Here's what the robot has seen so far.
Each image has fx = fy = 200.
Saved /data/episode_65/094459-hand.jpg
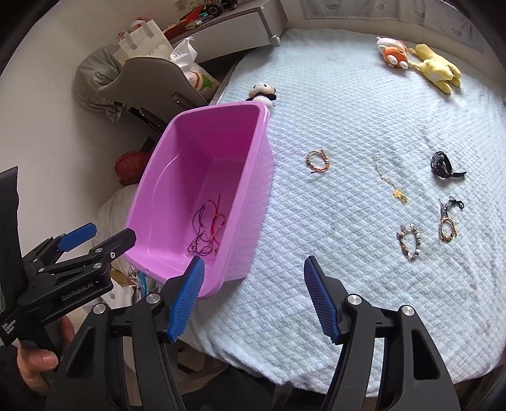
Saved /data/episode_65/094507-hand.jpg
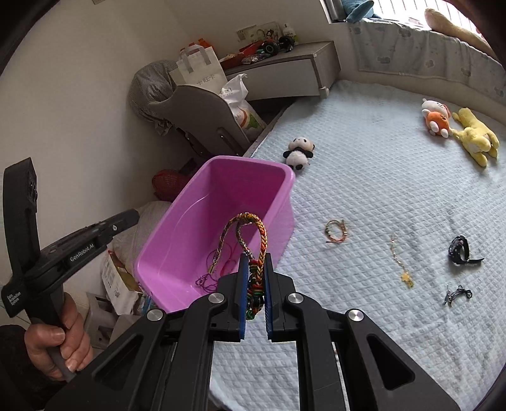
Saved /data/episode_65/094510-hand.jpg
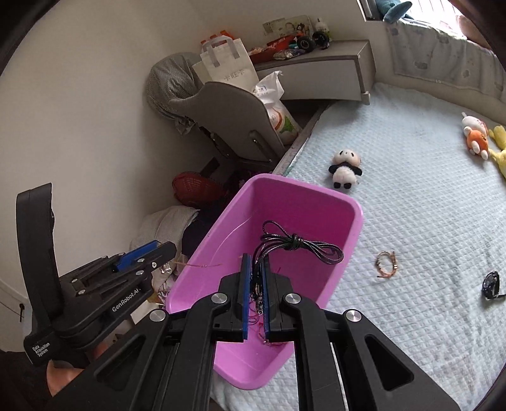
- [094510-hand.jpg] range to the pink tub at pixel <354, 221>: 273 millimeters.
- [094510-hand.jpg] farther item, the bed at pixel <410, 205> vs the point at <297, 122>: The point at <297, 122>.
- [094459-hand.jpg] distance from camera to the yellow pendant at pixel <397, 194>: 354 millimeters.
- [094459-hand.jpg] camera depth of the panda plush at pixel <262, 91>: 532 millimeters.
